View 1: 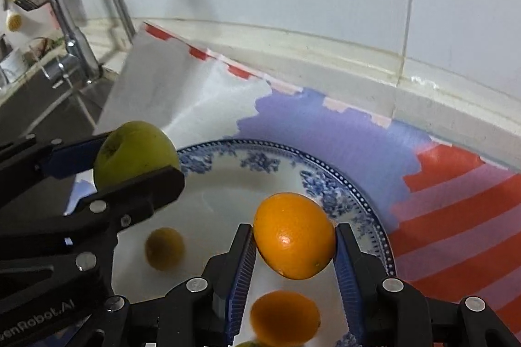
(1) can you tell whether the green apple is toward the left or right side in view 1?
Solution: left
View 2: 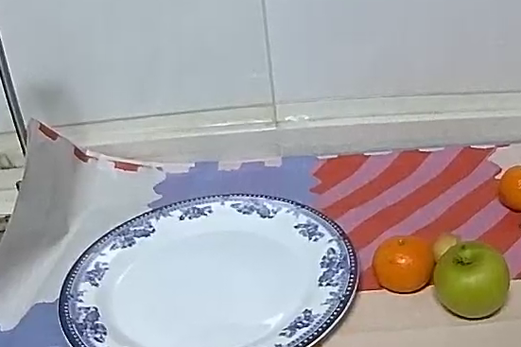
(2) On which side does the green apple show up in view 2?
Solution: right
